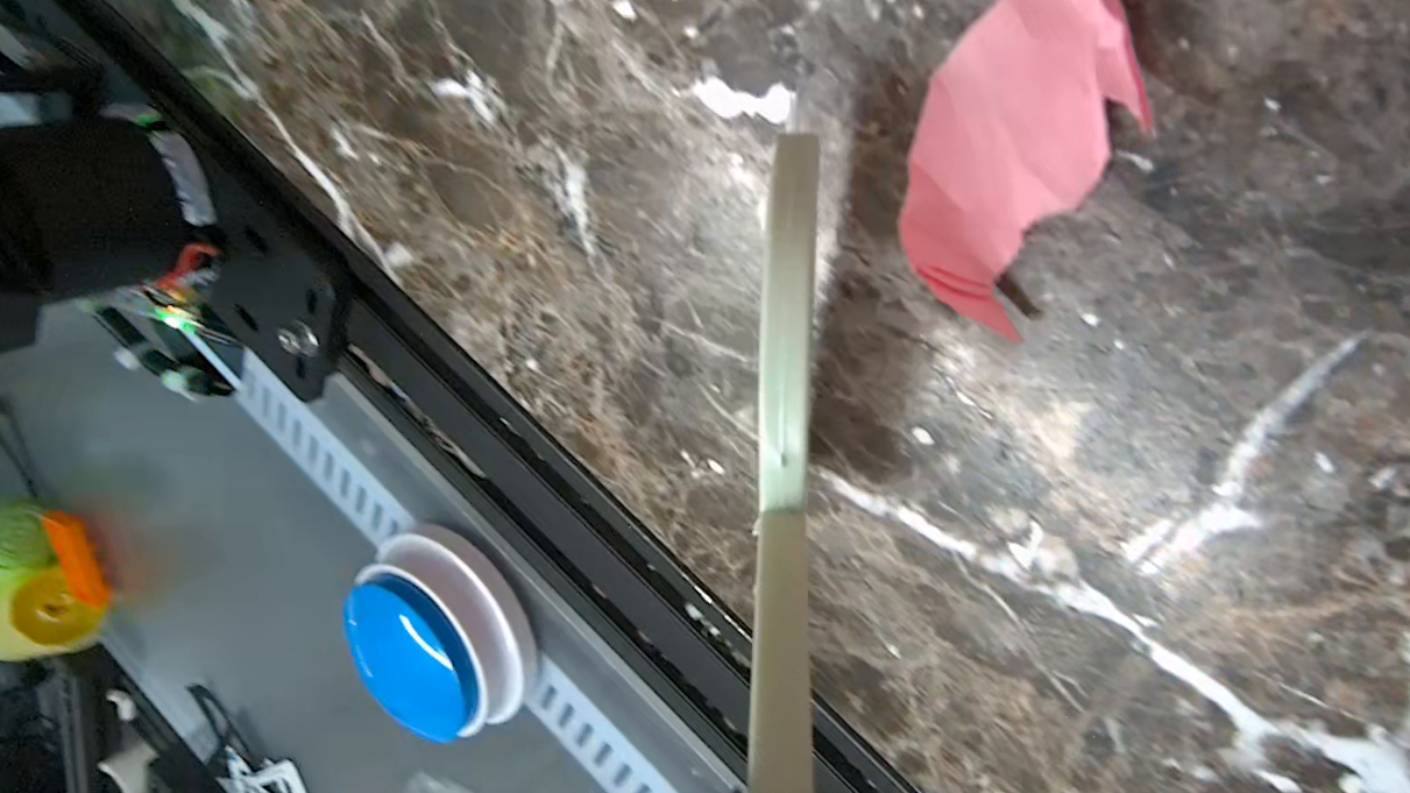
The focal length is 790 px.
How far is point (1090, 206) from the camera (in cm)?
17.6
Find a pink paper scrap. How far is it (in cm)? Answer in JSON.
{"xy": [1008, 143], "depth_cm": 17.4}
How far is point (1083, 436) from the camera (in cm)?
19.4
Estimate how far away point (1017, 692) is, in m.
0.23
